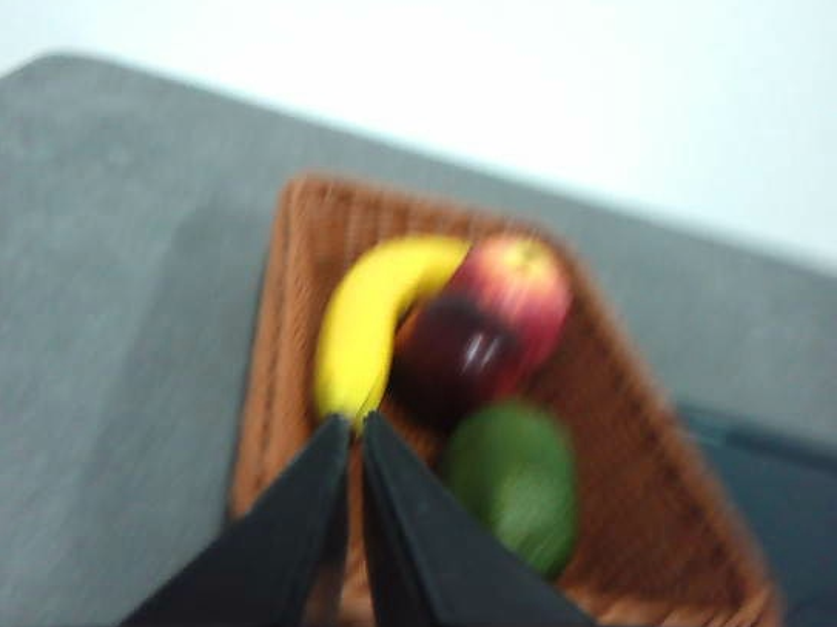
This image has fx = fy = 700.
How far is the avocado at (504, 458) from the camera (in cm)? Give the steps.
Physical size ≈ 5.8 cm
Opposite edges: (464, 421), (575, 524)
Size in the image = √((575 − 464)² + (524 − 421)²) = 151 px
Depth = focal length × physical size ÷ size in the image = 700 × 5.8 ÷ 151 = 26.9 cm
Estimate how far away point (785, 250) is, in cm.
81.5
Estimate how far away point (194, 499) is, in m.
0.29
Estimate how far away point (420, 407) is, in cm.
34.1
